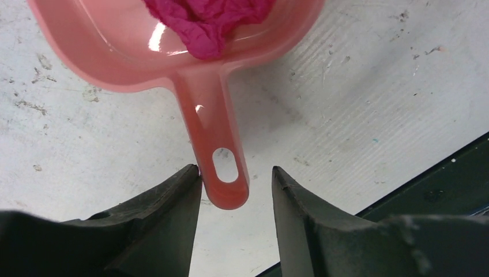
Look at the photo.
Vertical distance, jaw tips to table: 0.038 m
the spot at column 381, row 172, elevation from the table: 0.000 m
